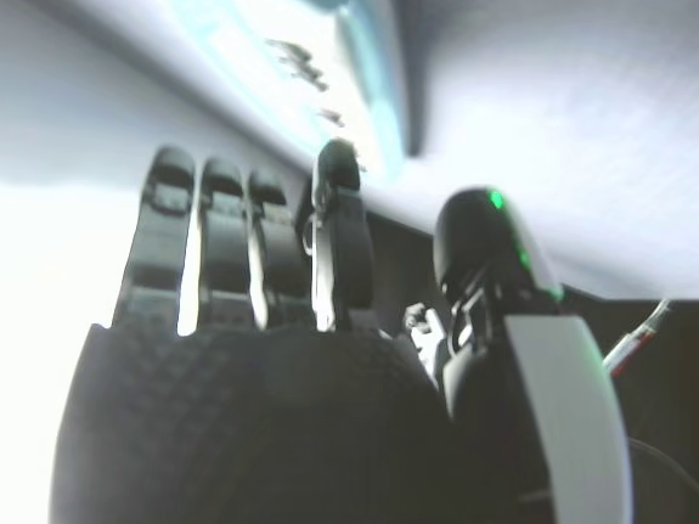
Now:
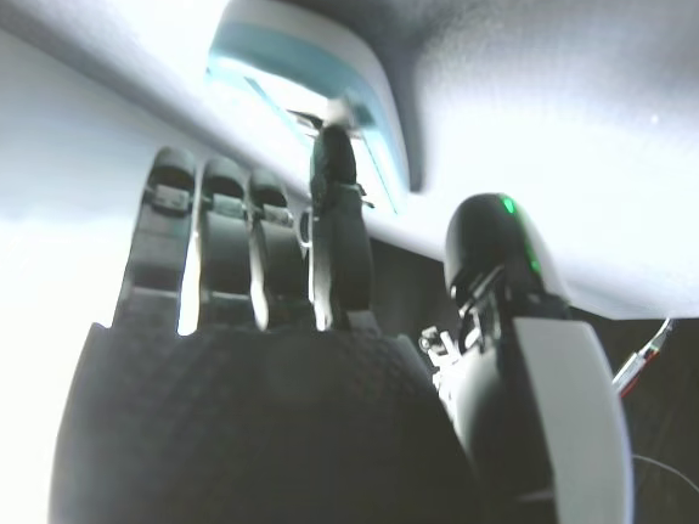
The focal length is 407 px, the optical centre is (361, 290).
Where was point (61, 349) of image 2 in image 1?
[35, 322]
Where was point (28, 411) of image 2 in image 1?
[0, 387]
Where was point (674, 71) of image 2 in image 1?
out of view
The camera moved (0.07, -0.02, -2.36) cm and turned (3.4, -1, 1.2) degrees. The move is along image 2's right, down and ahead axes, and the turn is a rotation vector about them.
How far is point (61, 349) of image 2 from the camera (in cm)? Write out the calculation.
Match in image 1: (35, 322)
Lens distortion: too large to triangulate
Depth ~ 40.8 cm
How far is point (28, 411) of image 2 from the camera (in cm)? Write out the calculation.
Match in image 1: (0, 387)
Lens distortion: too large to triangulate
Depth ~ 38.6 cm
